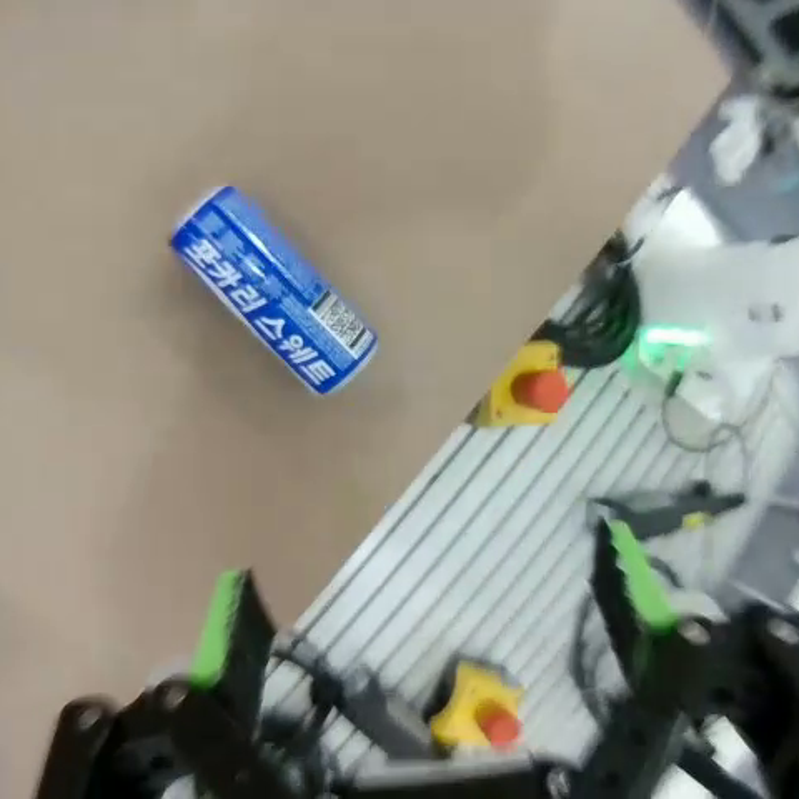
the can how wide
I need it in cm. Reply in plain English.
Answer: The true width of the can is 5.0 cm.
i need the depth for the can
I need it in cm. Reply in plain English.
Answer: In camera coordinates, the can has a depth of 33.0 cm.
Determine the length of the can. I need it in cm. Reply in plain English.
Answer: The span of the can along its longest direction is 13.1 cm.
